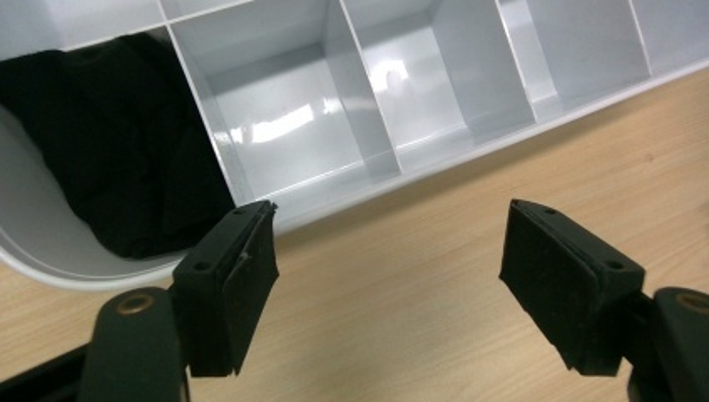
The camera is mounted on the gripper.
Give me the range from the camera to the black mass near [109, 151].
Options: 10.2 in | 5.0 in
5.0 in
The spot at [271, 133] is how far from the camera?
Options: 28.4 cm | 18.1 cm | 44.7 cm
18.1 cm
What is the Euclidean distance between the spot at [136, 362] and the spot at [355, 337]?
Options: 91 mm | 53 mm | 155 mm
155 mm
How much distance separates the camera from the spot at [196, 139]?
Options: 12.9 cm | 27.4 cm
12.9 cm
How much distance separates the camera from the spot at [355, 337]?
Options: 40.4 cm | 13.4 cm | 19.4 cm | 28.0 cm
19.4 cm
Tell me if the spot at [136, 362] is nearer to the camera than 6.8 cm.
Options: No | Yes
Yes
